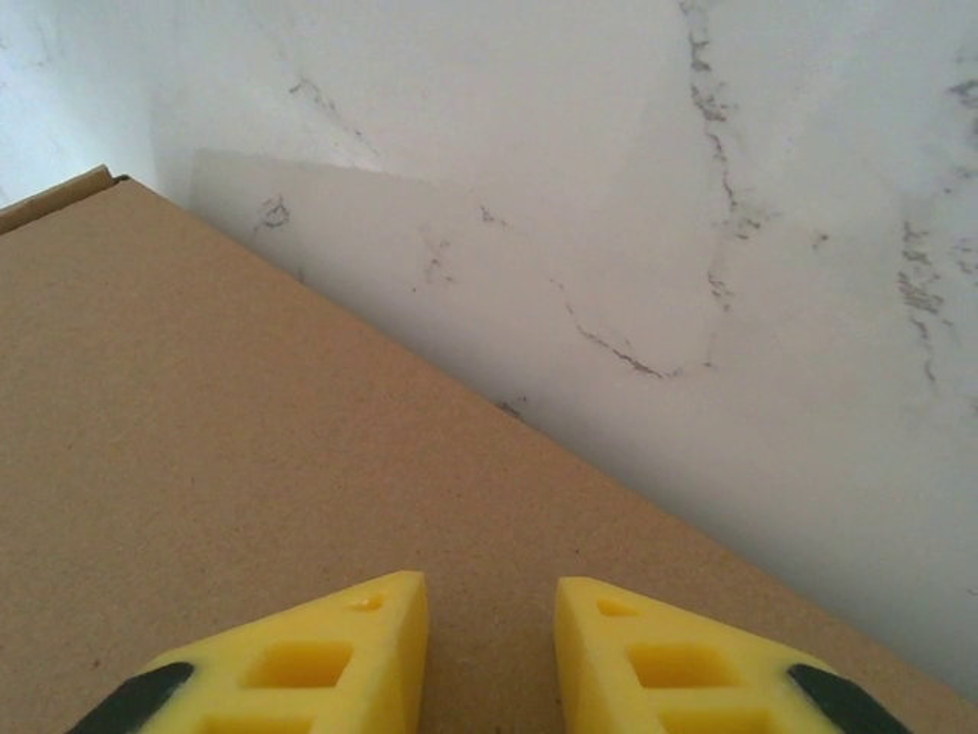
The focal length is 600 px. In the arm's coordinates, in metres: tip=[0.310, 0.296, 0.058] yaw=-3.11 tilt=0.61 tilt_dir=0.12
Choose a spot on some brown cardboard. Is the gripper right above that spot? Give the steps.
Brown cardboard: pixel (225, 454)
Going straight down, the gripper lands at: (540, 549)
Gap right in the picture ≈ -0.060 m
Gap up in the picture ≈ 0.007 m
Picture right, in the arm's axes = (cos(yaw), sin(yaw)) = (cos(-3.11), sin(-3.11)) = (-1.000, -0.032)
Picture up, in the arm's axes = (-sin(yaw), cos(yaw)) = (0.032, -1.000)
Move = gap right · picture right + gap up · picture up = -0.060 · (-1.000, -0.032) + 0.007 · (0.032, -1.000) = (0.060, -0.005) m
Target = tip + move = (0.310, 0.296) + (0.060, -0.005) = (0.370, 0.291) m
Length of the move = √(0.060² + (-0.005)²) = 0.060 m
Lined up (within 0.02 m)? 0.060 ≥ 0.02, so no
